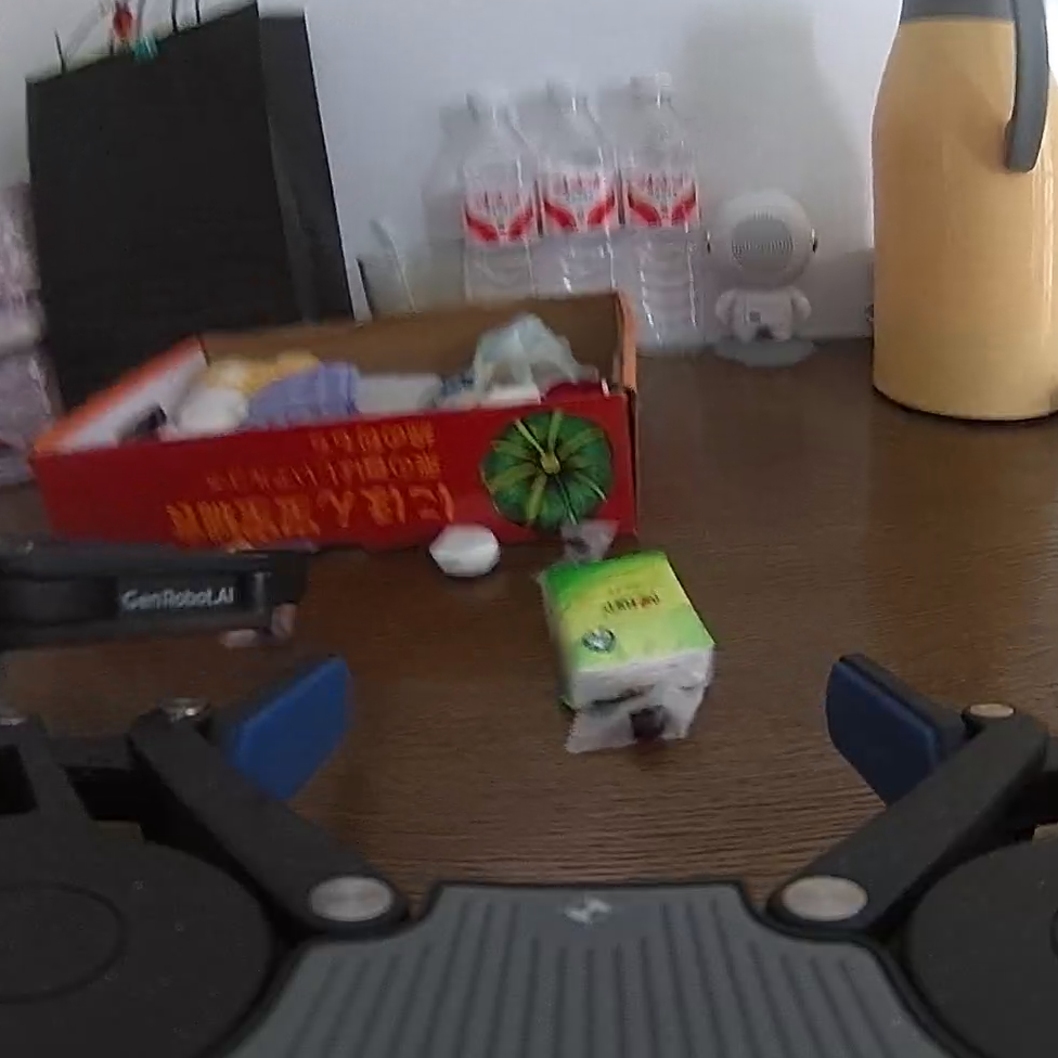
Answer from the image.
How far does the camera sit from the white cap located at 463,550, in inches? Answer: 13.8 in.
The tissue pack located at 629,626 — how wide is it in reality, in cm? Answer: 5.2 cm.
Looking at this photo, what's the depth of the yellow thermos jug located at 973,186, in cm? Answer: 41.3 cm.
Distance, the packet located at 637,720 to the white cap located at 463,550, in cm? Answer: 13.1 cm.
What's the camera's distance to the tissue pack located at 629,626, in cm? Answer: 27.2 cm.
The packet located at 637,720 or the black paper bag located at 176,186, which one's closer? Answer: The packet.
